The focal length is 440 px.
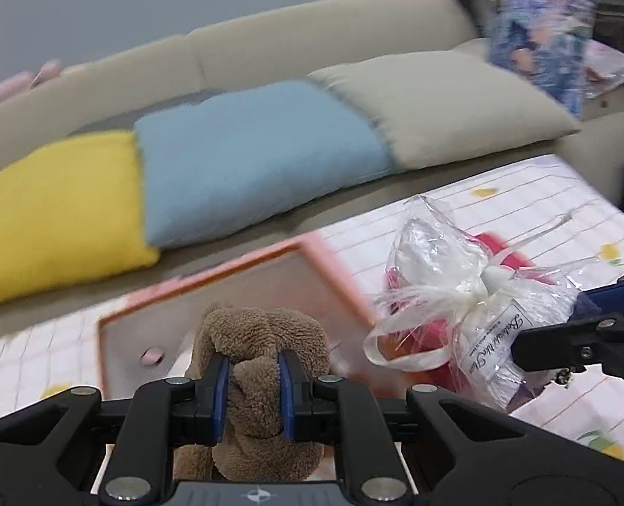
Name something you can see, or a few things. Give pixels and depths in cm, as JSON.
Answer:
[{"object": "yellow cushion", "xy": [45, 218], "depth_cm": 58.4}, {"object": "pink-rimmed bin", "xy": [232, 276], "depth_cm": 38.9}, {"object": "blue cushion", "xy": [256, 154], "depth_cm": 64.2}, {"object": "brown plush toy", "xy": [262, 335], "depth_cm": 13.7}, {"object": "beige sofa", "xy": [314, 25], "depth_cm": 118.0}]

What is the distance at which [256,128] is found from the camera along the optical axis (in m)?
0.697

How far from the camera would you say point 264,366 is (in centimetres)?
12.6

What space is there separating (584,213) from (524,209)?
0.098 m

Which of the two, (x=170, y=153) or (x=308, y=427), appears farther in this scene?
(x=170, y=153)

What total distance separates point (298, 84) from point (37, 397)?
73.5cm

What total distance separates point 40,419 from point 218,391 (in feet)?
0.142

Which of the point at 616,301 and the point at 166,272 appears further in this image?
the point at 166,272

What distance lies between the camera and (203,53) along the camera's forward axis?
3.648 ft

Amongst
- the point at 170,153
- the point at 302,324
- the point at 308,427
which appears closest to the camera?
the point at 308,427

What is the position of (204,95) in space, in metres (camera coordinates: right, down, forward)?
(-0.261, -0.394, 1.011)

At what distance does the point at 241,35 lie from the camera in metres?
1.134

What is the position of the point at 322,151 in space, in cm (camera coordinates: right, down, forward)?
(1.8, -15.3, 64.5)

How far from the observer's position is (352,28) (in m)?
1.205

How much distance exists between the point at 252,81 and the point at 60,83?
562 mm

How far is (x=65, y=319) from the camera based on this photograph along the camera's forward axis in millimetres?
529

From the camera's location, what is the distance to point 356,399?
0.089 meters

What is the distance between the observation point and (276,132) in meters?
0.679
